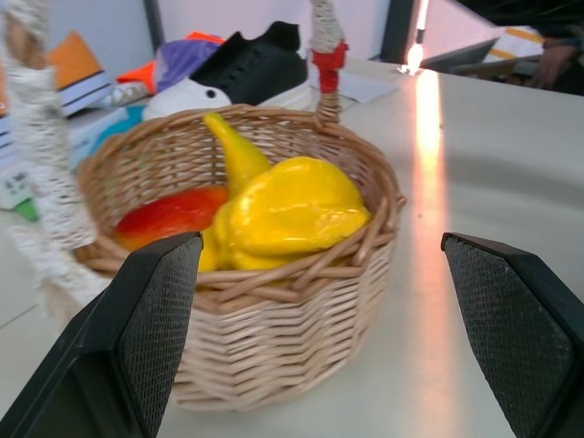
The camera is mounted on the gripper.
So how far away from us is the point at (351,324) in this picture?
20.0 cm

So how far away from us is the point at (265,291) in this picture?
15.5 cm

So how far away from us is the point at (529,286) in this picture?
6.9 cm

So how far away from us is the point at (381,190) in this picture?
22.6 cm

